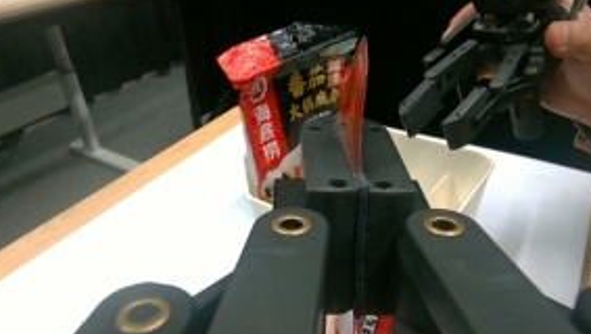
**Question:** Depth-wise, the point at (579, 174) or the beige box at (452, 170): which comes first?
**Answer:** The beige box at (452, 170).

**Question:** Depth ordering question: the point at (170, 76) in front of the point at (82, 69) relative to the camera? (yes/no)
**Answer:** No.

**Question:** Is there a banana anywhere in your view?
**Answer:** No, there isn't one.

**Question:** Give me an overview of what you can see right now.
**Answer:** My dark jaws are in the foreground, closed around a thin reddish item above a white tabletop with a wood-coloured edge. Behind them is a cream container with a red and black packet printed with Chinese characters. A person's hand and another dark gripper are at the upper right, and a table leg stands on the dark floor at the left.

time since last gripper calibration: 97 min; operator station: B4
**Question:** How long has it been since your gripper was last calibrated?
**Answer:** It has been 97 minutes since my gripper was last calibrated.

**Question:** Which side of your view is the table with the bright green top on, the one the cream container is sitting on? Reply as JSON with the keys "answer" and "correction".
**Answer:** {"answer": null, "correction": "The table under the cream container has a white top, not a bright green one, and it stretches across most of the view."}

